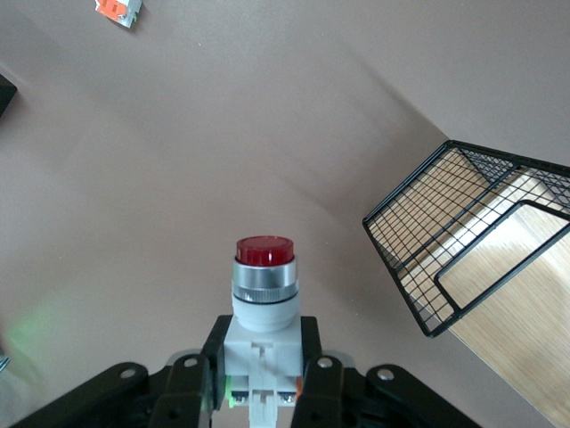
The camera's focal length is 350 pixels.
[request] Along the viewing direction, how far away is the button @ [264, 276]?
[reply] Around 5.3 in.
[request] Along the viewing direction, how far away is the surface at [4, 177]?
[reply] Around 18.9 in.
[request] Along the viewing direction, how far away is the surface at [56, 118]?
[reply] Around 17.8 in.
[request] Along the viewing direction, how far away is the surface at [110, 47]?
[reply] Around 16.6 in.
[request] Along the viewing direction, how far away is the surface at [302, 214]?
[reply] Around 19.0 in.
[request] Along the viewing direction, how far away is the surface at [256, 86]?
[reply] Around 17.0 in.
